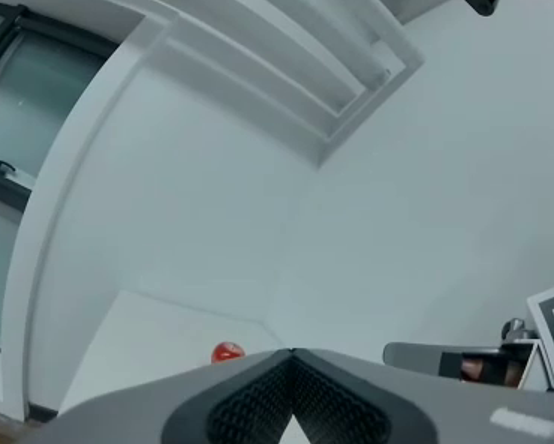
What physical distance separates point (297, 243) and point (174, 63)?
3.043 ft

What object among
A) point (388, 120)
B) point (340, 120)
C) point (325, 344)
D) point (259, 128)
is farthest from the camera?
point (340, 120)

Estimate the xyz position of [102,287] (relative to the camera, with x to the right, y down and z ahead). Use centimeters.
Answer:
(-63.2, 22.0, 69.1)

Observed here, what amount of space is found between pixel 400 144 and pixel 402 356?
0.747m

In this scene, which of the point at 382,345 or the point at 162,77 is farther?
the point at 162,77

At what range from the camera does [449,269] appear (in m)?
0.436

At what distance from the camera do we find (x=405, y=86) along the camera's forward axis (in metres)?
0.828

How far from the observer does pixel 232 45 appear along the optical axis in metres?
0.899

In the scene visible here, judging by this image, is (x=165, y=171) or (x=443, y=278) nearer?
(x=443, y=278)

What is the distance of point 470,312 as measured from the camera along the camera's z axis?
35.7 centimetres

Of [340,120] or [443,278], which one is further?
[340,120]

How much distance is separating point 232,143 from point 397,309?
83.8cm

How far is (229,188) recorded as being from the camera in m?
0.907

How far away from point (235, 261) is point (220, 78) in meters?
0.775

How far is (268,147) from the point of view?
978 millimetres

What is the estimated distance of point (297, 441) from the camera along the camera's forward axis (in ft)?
0.975

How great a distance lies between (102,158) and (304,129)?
2.821 ft

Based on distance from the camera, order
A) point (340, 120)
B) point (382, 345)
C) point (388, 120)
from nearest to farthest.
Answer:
point (382, 345), point (388, 120), point (340, 120)

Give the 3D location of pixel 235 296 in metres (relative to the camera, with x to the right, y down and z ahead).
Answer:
(-0.176, 0.308, 0.910)

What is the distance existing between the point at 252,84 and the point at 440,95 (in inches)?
30.15

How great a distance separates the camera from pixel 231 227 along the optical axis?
0.908m

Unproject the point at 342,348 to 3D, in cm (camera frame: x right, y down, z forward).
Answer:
(18.7, 36.8, 57.9)

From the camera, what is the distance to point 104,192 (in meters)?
0.706
